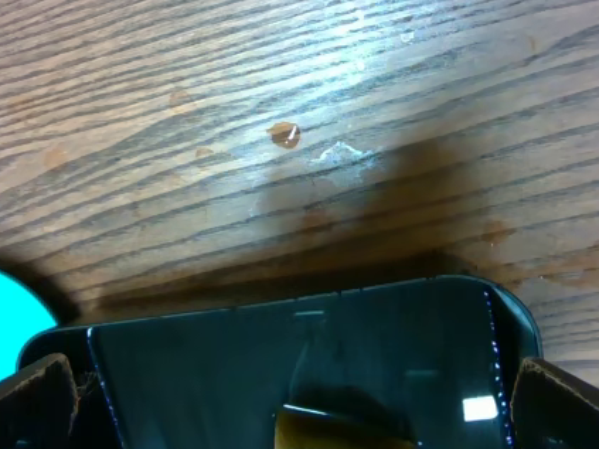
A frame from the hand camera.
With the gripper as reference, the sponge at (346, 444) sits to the right.
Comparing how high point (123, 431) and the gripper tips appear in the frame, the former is lower.
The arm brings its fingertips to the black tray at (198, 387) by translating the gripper 4.2cm left, 8.5cm down and 8.2cm forward.
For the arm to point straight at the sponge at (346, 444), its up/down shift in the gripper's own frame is 8.5cm down.
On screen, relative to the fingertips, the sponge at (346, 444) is lower.
